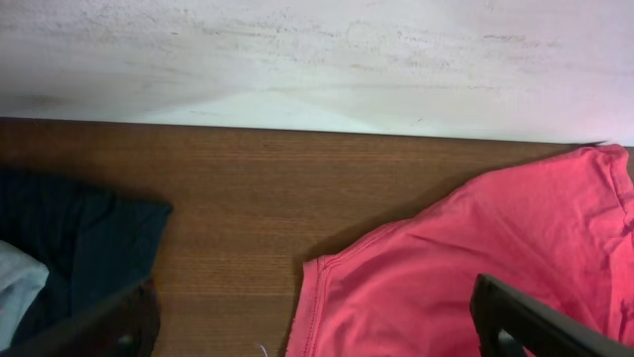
Which way must the camera pan, right or left, for the wrinkled cloth near column 531, row 227 to leave the frame without ever passing the middle?
A: left
B: right
A: left

To put the wrinkled cloth near column 531, row 227 dead centre, is aiming the camera a bit more to the right the correct fix?
A: no
B: yes
B: yes

